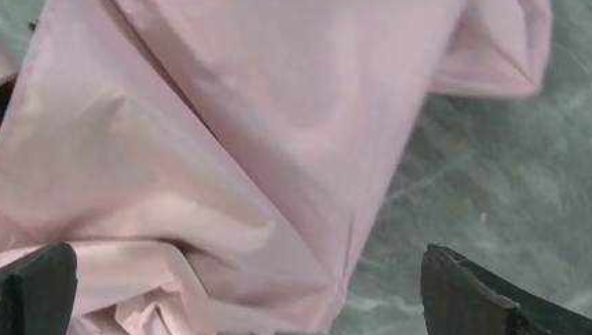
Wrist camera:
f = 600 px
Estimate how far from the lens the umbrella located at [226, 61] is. 15.9 cm
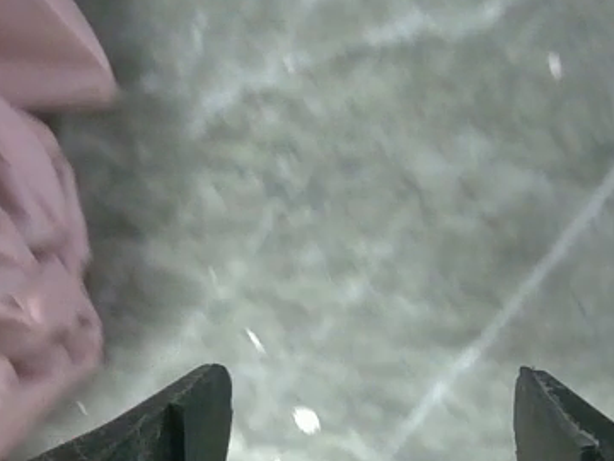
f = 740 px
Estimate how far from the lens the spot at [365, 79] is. 22.8 cm
